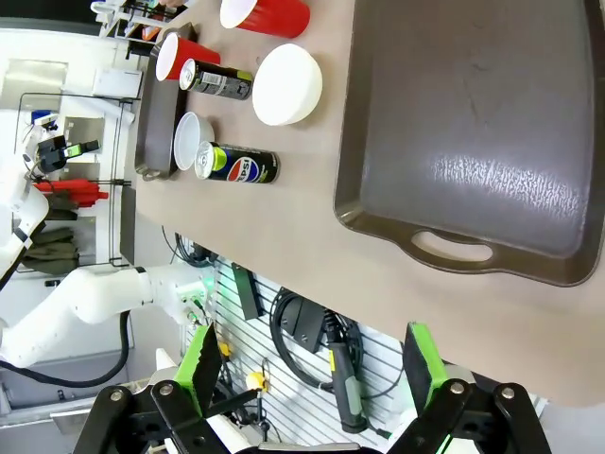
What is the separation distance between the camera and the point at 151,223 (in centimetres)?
340.1

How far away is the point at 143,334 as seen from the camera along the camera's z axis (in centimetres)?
386.5

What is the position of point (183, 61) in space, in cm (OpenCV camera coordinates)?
(-22.2, -30.9, 53.6)

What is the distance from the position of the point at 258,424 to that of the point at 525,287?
752 millimetres

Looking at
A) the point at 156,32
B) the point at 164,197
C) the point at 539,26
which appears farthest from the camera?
the point at 156,32

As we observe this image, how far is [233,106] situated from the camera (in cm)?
58.2

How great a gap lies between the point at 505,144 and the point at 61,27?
4.710 metres

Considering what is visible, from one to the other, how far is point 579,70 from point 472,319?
0.264 metres

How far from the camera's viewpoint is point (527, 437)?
6.6 cm

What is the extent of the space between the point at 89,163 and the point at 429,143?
4.480 m

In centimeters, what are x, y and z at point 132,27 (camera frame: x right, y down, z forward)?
(-167.9, -198.6, 258.1)

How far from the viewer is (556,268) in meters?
0.241

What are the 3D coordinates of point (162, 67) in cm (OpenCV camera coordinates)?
(-26.8, -30.8, 54.4)

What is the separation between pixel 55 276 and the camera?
3541 mm

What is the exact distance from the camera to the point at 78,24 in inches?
115.96

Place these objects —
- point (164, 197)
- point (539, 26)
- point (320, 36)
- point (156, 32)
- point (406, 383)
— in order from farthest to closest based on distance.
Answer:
1. point (156, 32)
2. point (164, 197)
3. point (406, 383)
4. point (320, 36)
5. point (539, 26)

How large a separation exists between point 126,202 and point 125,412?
15.259ft

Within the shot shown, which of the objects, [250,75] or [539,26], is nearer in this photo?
[539,26]

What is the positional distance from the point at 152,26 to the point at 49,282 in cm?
331.2

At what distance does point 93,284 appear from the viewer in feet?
2.403

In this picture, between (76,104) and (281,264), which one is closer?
(281,264)

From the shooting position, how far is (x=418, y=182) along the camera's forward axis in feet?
1.139
